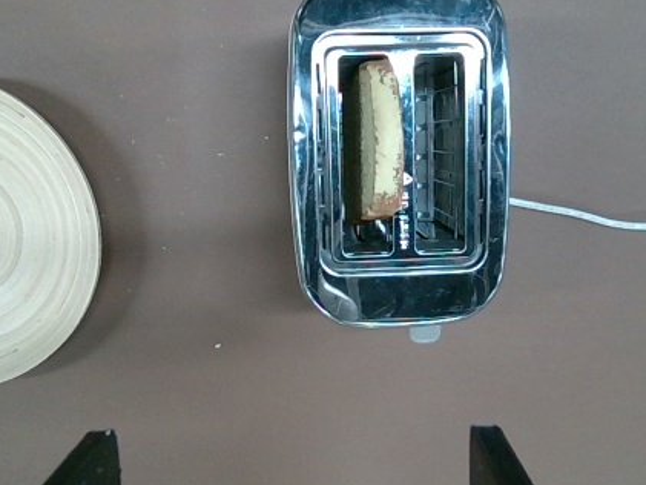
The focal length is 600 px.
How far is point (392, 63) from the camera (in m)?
0.397
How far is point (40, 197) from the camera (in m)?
0.557
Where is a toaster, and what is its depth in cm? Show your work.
Location: (411, 36)
Endpoints: (289, 149), (508, 149)
Size in the image = 508 - 289 = 219 px
True size ≈ 15.3 cm
Distance from the camera = focal length * true size / size in the image = 600 * 15.3 / 219 = 41.9 cm
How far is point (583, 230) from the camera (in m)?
0.608
